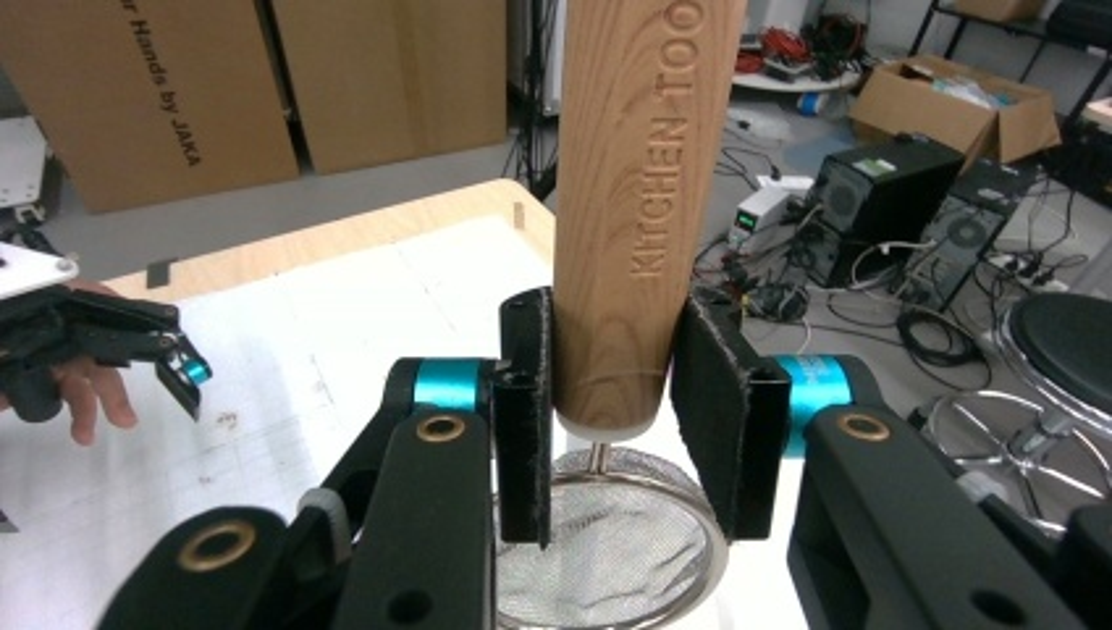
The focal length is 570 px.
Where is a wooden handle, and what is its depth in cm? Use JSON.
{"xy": [651, 48], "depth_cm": 7.2}
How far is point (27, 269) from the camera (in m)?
0.271
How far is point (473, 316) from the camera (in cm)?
57.0
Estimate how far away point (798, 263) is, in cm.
171.5
